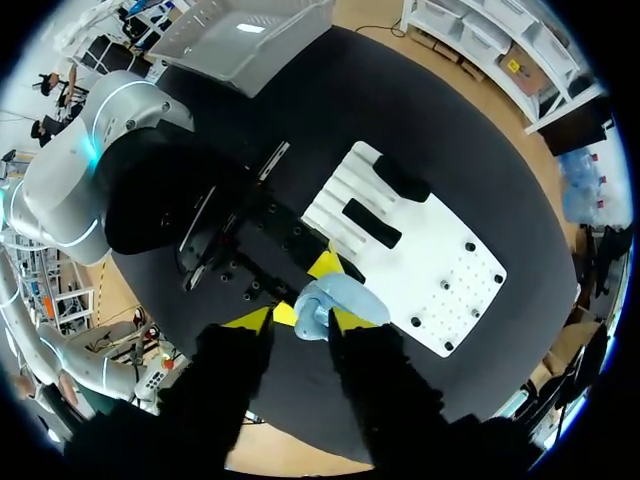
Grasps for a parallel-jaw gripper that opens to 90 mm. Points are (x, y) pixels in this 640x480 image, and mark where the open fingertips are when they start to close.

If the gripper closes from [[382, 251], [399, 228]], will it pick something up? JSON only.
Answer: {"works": true}

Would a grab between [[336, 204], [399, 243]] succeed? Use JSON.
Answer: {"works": true}

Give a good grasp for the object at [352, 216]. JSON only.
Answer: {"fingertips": [[358, 238], [379, 208]]}

